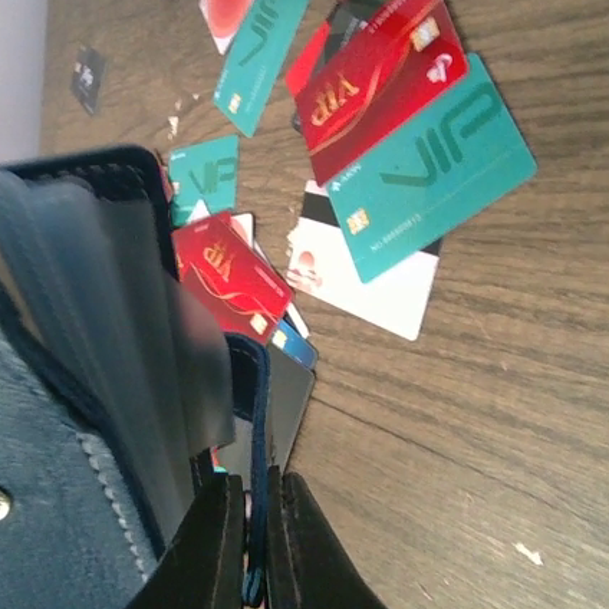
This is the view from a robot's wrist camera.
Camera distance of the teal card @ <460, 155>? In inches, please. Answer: About 8.2 in
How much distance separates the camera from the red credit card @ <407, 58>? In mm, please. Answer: About 227 mm
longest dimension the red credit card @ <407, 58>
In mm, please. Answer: About 84 mm
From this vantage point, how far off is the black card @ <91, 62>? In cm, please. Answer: About 53.7 cm
